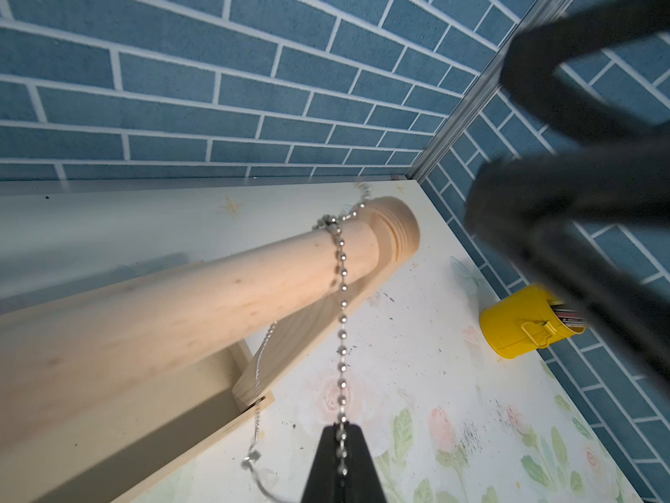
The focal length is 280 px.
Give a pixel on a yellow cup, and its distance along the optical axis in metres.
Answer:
[518,322], 0.433 metres

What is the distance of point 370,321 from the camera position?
388 millimetres

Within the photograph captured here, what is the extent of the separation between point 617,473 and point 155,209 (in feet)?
2.709

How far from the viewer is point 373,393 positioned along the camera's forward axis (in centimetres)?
33.1

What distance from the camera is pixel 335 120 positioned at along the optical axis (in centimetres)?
45.2

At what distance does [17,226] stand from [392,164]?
58.4 cm

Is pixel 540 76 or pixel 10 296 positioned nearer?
pixel 540 76

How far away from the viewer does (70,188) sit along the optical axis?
31.2 cm

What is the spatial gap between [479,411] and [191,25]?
0.548m

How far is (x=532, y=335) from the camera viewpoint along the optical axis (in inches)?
16.51

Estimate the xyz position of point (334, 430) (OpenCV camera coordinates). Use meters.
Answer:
(0.000, 0.053, 0.086)

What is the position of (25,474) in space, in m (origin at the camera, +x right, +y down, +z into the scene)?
(-0.211, 0.142, 0.186)

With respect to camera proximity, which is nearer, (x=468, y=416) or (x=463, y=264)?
(x=468, y=416)

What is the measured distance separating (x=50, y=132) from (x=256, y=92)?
8.07 inches

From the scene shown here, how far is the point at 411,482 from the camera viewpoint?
11.53 inches

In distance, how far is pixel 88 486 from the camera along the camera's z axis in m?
0.194

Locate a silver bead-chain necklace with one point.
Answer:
[342,305]

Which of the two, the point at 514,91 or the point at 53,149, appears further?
the point at 53,149

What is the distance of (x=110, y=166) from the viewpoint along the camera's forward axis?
1.111 feet
